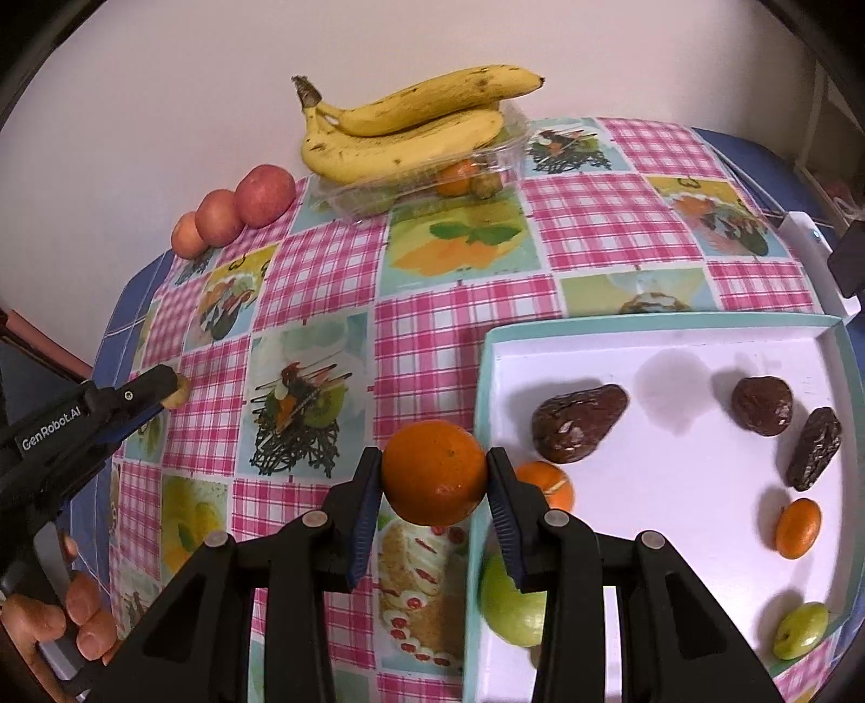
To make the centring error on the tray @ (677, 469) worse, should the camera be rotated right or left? left
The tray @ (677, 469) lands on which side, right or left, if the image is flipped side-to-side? left
